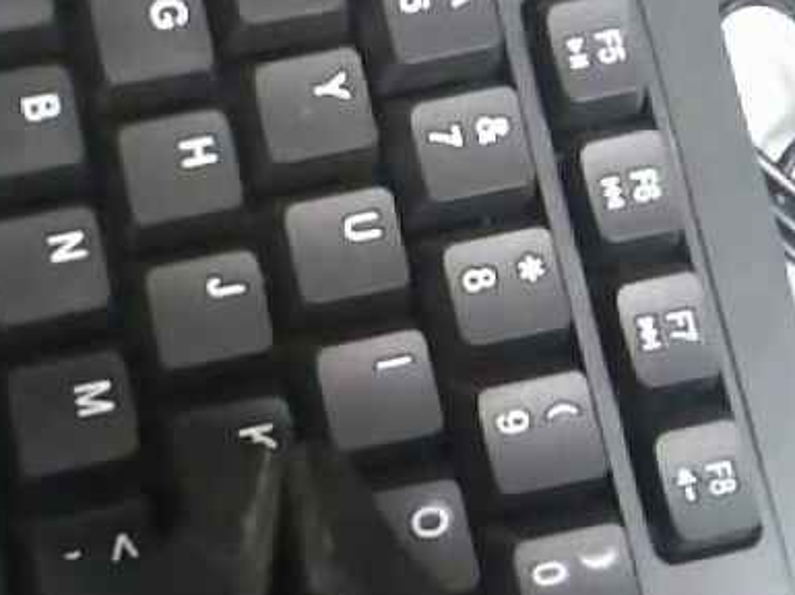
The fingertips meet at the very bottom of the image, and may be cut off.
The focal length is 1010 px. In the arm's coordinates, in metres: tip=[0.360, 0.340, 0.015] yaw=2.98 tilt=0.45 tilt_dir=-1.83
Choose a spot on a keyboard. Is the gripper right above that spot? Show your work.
Keyboard: pixel (122, 147)
Spot straight below the gripper: (279, 561)
Gap right in the picture ≈ -0.022 m
Gap up in the picture ≈ 0.052 m
Picture right, in the arm's axes = (cos(yaw), sin(yaw)) = (cos(2.98), sin(2.98)) = (-0.987, 0.161)
Picture up, in the arm's axes = (-sin(yaw), cos(yaw)) = (-0.161, -0.987)
Move = gap right × picture right + gap up × picture up = -0.022 × (-0.987, 0.161) + 0.052 × (-0.161, -0.987) = (0.013, -0.055) m
New position = tip + move = (0.360, 0.340) + (0.013, -0.055) = (0.373, 0.285) m
Distance to move = √(0.013² + (-0.055)²) = 0.057 m
Lined up (within 0.02 m)? 0.057 ≥ 0.02, so no
